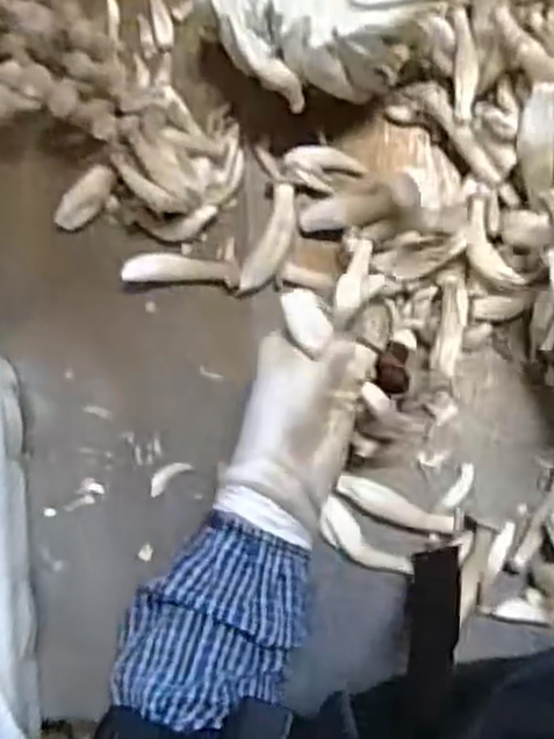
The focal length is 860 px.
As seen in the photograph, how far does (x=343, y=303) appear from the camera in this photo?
1.591 ft

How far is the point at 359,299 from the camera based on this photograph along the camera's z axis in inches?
19.15

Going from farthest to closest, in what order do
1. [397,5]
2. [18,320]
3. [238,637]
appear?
[18,320]
[397,5]
[238,637]

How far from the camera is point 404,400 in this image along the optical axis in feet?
1.943

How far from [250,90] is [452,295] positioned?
0.690 feet

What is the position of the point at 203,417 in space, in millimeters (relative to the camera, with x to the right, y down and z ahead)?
(-52, 35, 617)

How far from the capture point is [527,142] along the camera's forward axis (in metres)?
0.534

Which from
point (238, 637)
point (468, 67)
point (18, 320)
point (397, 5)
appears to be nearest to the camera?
point (238, 637)

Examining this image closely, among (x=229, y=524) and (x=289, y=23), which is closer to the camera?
(x=229, y=524)

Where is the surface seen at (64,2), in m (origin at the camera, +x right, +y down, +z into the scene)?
(-0.139, -0.240, 0.568)

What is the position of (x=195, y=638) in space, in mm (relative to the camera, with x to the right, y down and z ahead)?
(-40, 134, 426)

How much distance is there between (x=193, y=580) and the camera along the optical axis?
435mm

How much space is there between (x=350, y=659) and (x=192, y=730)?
0.647 feet

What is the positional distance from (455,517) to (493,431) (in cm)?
6.5

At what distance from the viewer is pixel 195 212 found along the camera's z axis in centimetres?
59.5

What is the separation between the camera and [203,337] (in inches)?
24.25

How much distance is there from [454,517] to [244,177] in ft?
0.912

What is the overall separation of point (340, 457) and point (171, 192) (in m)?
0.222

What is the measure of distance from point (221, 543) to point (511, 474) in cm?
23.6

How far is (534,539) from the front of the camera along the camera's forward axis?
1.870 feet

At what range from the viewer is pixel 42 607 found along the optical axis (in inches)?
24.81

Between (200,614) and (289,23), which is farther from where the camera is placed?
(289,23)

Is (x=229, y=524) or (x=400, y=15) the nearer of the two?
(x=229, y=524)
